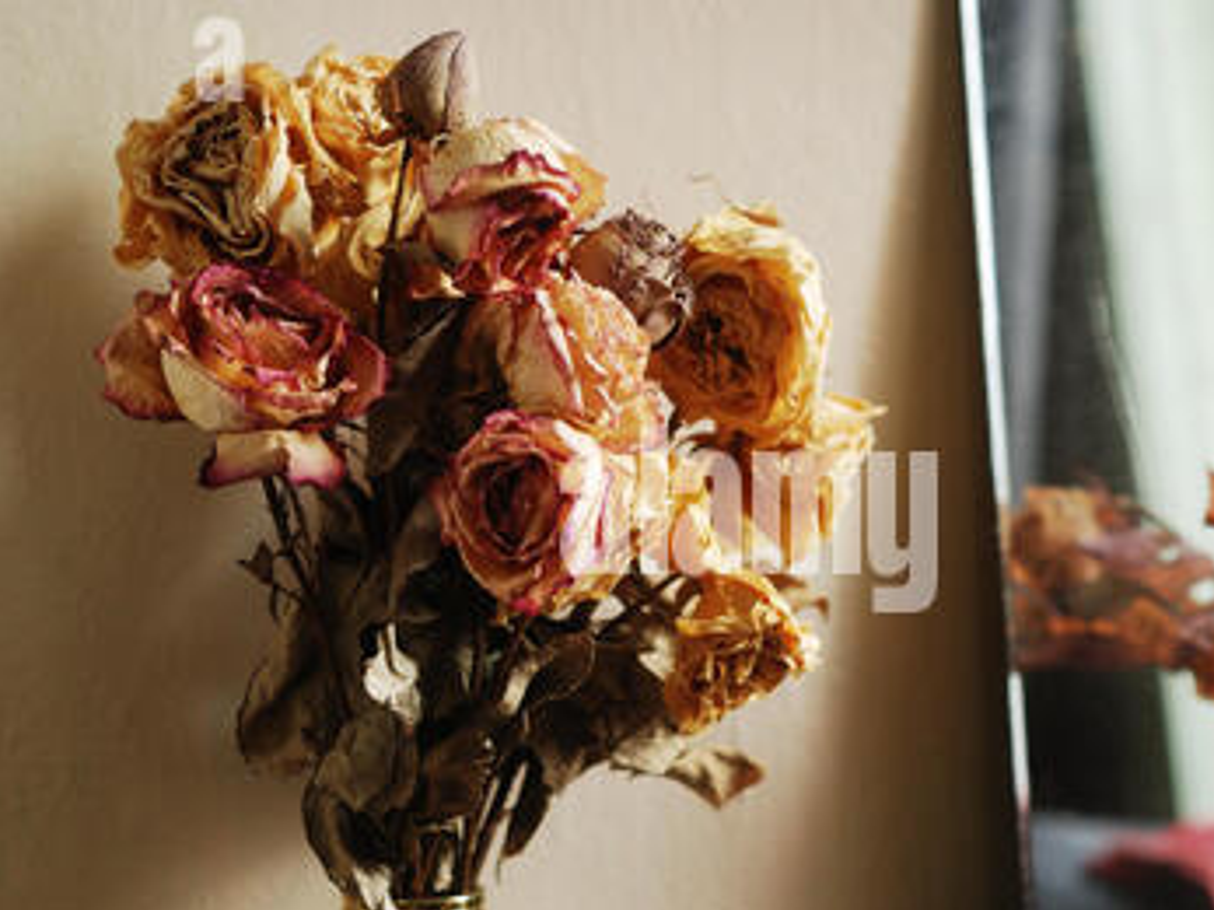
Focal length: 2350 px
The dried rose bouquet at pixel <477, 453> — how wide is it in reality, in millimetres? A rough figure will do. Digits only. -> 269
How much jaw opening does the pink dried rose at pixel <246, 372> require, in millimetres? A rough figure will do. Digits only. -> 78
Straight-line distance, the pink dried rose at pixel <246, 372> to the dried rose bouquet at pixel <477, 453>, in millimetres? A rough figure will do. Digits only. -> 72
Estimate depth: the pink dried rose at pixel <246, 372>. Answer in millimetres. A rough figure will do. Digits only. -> 689
